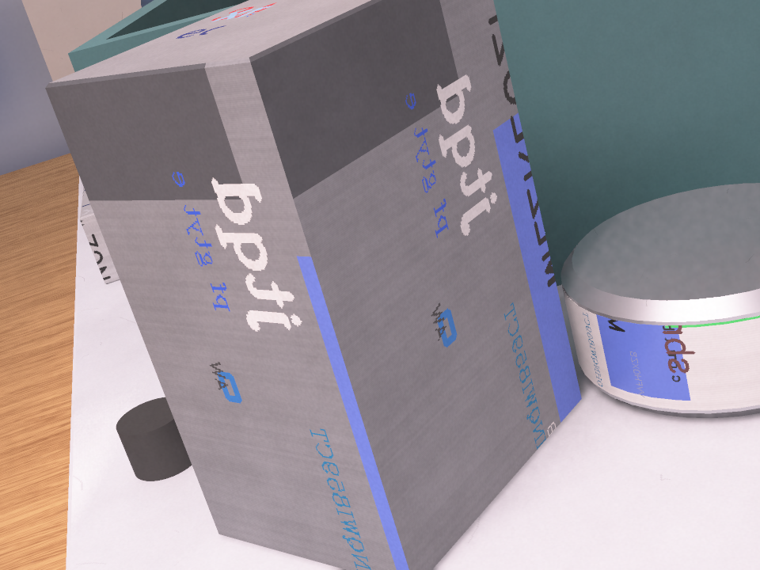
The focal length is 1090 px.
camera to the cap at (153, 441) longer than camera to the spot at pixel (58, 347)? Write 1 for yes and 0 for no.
0
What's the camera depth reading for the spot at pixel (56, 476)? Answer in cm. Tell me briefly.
Its depth is about 205.7 cm.
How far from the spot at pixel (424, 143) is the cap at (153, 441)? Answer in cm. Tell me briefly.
About 13.7 cm.
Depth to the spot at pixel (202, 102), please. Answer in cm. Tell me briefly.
Looks like 21.8 cm.
